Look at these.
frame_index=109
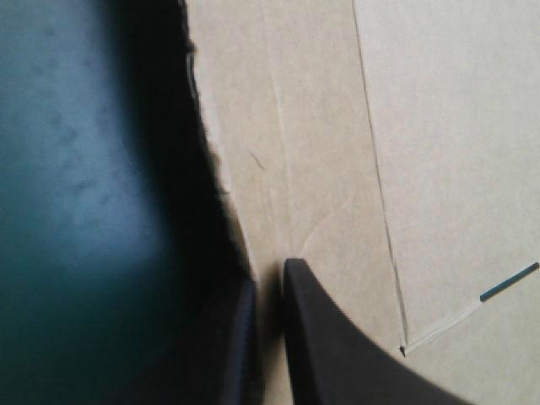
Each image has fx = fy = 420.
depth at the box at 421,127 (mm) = 197
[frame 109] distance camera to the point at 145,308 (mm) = 108
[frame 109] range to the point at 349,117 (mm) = 171
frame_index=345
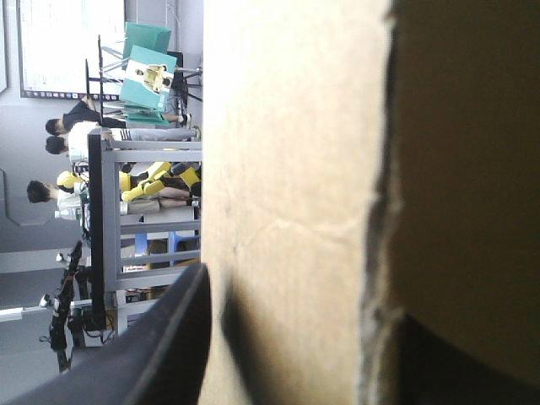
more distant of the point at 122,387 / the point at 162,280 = point at 162,280
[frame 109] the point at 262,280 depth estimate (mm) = 132
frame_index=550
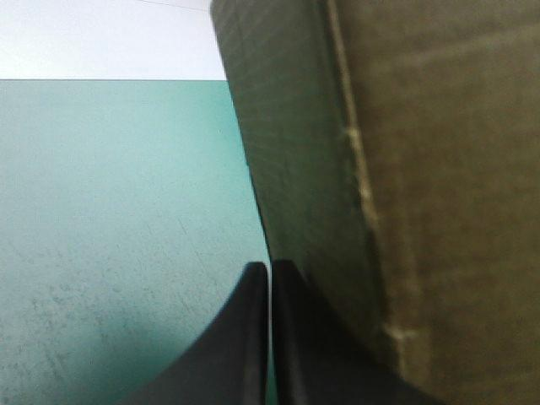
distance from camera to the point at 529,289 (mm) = 72
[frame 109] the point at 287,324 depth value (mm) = 104
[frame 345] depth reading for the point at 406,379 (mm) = 64
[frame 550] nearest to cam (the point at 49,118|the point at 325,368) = point at 325,368
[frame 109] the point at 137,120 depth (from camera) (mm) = 115
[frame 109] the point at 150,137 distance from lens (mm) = 117
